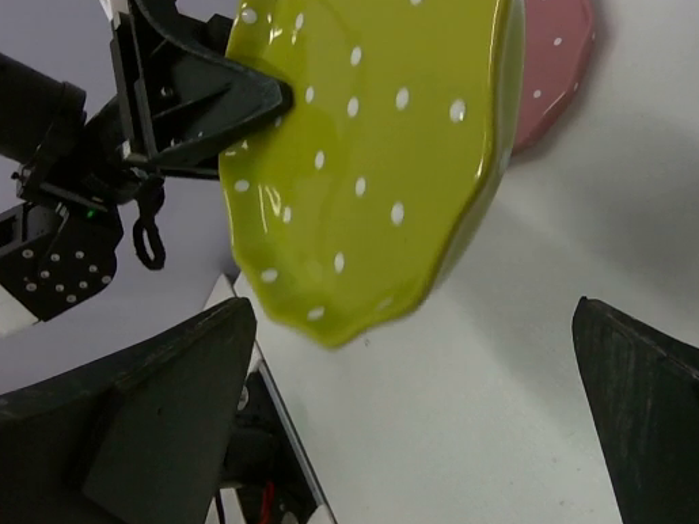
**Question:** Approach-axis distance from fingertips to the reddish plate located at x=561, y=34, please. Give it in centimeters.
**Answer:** around 30.3 centimeters

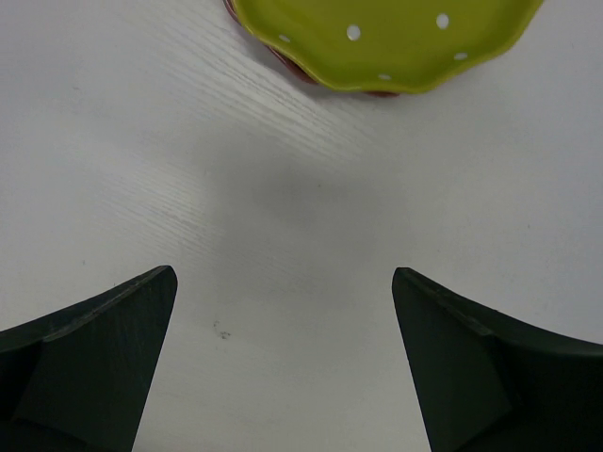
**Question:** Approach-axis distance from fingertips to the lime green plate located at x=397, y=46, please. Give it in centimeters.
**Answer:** around 12.5 centimeters

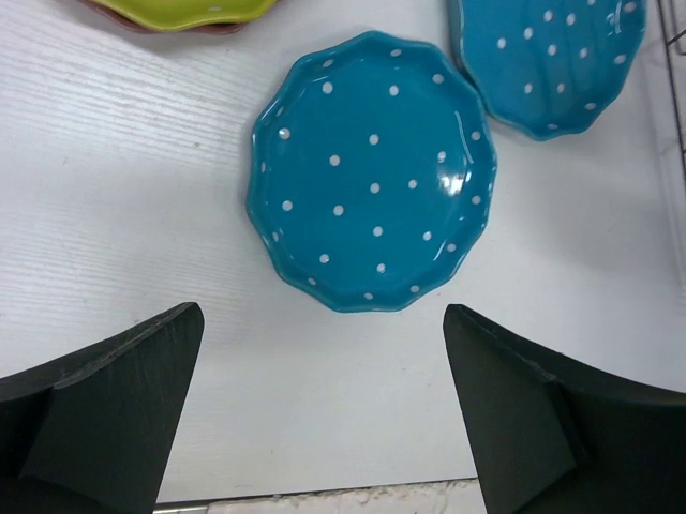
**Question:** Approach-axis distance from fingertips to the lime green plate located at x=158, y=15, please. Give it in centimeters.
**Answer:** around 15.0 centimeters

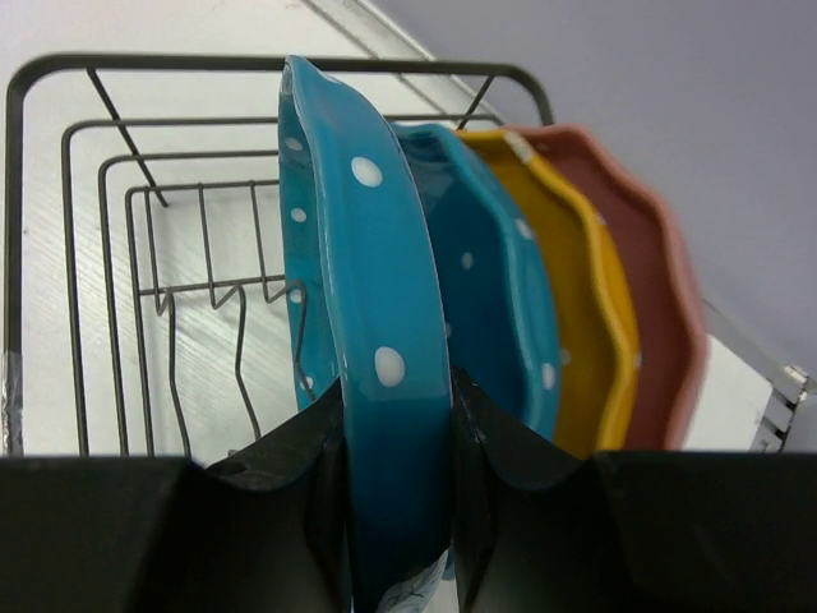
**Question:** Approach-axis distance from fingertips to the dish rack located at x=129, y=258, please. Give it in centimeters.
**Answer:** around 13.6 centimeters

